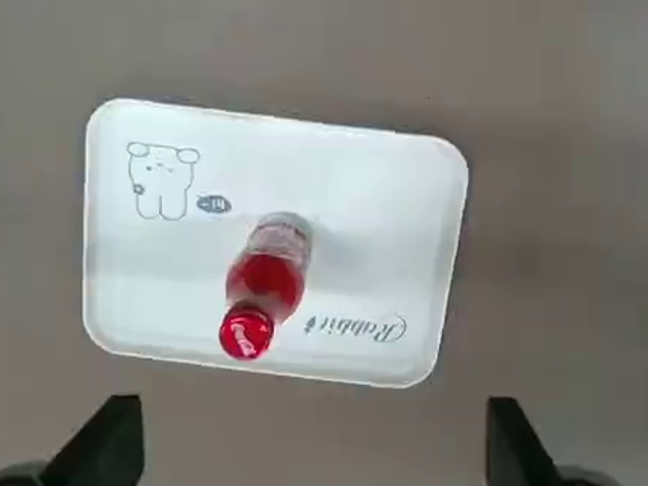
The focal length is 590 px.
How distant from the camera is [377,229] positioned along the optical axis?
486 millimetres

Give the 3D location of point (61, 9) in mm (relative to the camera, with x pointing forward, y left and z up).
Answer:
(452, 203, 181)

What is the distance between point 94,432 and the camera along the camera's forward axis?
0.12 m

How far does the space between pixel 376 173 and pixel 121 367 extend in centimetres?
28.6

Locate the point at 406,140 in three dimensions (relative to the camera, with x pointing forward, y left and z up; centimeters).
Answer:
(46.3, -6.6, 8.2)

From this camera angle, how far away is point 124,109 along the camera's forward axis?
0.47 metres

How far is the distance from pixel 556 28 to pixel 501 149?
0.330ft

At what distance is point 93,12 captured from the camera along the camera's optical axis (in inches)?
17.77

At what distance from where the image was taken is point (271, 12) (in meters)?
0.44

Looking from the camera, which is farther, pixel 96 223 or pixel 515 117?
pixel 96 223

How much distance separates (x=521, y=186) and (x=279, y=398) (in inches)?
11.10

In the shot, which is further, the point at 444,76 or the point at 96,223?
the point at 96,223

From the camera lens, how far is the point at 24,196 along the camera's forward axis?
49.6 centimetres

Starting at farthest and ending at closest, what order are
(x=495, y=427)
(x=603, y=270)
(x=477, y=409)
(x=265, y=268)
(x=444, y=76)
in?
(x=477, y=409) > (x=603, y=270) > (x=444, y=76) > (x=265, y=268) > (x=495, y=427)

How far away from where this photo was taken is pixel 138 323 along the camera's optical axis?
0.52 m

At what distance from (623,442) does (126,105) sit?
0.53 meters

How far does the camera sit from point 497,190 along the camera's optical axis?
47.4cm

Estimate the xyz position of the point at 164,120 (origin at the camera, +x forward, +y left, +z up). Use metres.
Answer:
(0.471, 0.127, 0.099)

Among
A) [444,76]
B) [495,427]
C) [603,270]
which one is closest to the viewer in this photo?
[495,427]

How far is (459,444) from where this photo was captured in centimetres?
54.2

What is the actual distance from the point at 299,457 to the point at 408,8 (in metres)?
0.41

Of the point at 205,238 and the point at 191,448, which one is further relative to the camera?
the point at 191,448

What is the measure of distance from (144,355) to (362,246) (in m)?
0.22
